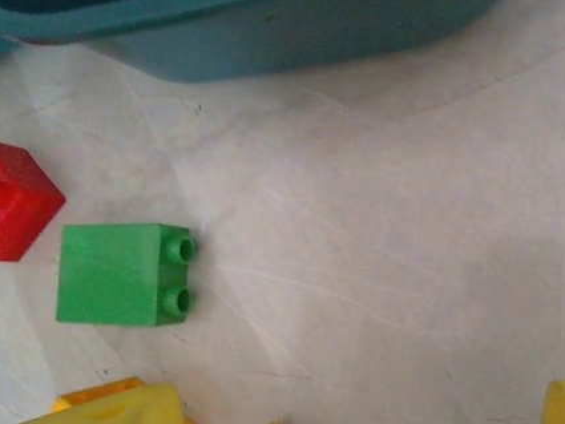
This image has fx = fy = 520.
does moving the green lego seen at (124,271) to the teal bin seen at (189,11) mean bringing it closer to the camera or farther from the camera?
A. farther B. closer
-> B
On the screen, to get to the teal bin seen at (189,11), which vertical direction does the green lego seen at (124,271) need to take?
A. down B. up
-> B
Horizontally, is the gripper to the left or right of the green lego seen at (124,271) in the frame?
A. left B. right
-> B
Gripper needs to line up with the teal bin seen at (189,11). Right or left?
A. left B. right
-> A
